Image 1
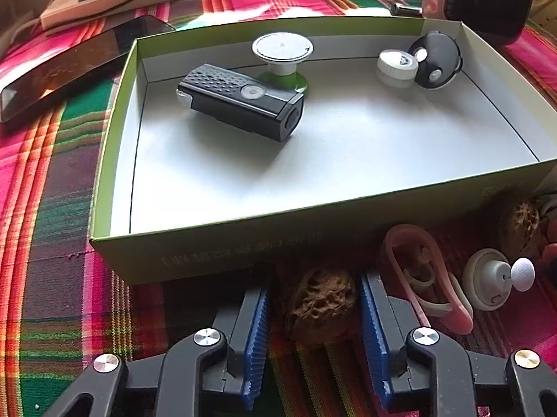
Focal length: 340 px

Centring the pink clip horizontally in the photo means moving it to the left.
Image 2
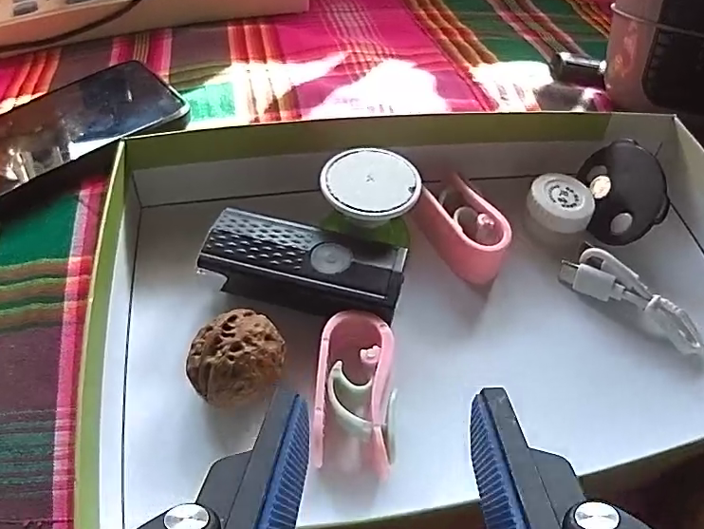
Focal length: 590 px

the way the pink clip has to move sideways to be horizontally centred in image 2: left.
